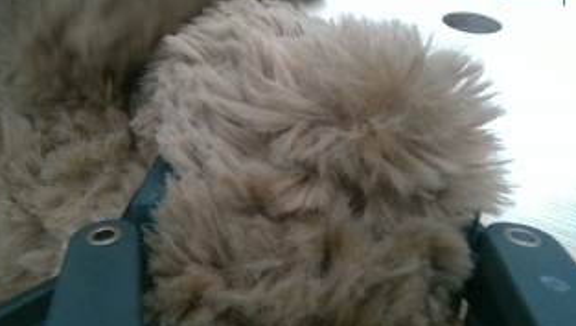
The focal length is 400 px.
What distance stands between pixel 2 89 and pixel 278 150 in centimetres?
7.9

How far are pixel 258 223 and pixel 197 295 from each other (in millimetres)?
16

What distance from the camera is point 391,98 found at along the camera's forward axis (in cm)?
7.5

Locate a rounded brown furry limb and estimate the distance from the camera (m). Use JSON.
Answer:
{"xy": [324, 135], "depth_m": 0.072}

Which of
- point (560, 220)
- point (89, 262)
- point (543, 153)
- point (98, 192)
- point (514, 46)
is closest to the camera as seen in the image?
point (89, 262)

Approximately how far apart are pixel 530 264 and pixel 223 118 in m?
0.056

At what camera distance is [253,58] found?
80 millimetres

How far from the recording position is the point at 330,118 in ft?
0.239

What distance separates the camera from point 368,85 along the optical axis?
75 mm

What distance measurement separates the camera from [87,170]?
94 millimetres

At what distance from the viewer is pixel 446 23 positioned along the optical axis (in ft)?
1.226

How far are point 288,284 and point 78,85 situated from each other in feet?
0.245

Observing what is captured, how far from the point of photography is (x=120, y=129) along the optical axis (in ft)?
0.316

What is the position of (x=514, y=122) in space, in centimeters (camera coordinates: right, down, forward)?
(13.8, -2.5, 25.5)

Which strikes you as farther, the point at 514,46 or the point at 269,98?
the point at 514,46

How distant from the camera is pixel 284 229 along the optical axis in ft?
0.226

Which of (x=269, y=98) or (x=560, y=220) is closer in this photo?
(x=269, y=98)

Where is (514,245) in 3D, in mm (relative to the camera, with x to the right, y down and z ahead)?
(38, 14, 71)
